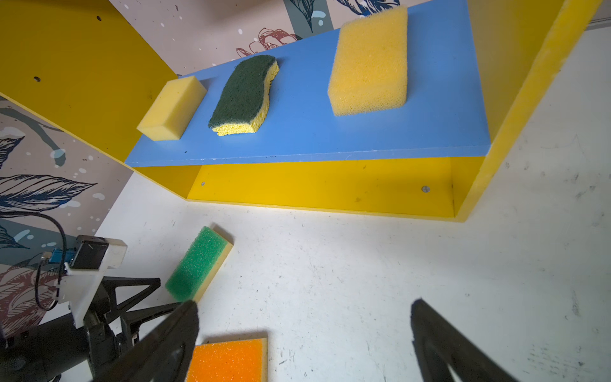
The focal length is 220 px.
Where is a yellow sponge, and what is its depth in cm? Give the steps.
Position in the image: (368, 84)
Opposite edges: (334, 60), (407, 61)
Size in the image = sqrt((407 - 334)^2 + (61 - 60)^2) = 73 px
Real size ≈ 6.9 cm
Distance = focal length * real size / size in the image = 220 * 6.9 / 73 = 20.8 cm
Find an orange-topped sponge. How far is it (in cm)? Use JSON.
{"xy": [234, 361], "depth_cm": 27.3}
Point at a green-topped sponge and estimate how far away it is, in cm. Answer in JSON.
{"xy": [189, 280], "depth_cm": 35.8}
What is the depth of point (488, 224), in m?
0.254
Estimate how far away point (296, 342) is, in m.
0.274
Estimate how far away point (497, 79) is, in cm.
14.7
